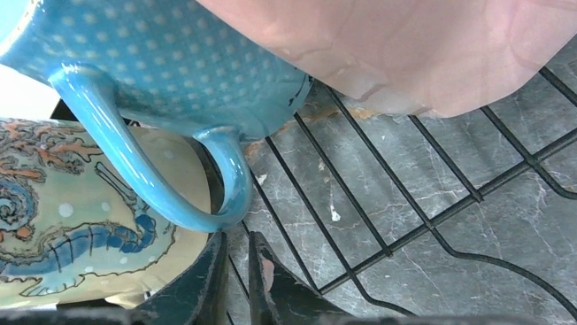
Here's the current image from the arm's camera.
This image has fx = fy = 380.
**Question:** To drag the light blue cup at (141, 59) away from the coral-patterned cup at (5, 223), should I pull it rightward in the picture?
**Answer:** yes

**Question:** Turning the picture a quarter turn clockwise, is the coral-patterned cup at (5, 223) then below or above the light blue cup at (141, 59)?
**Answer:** above

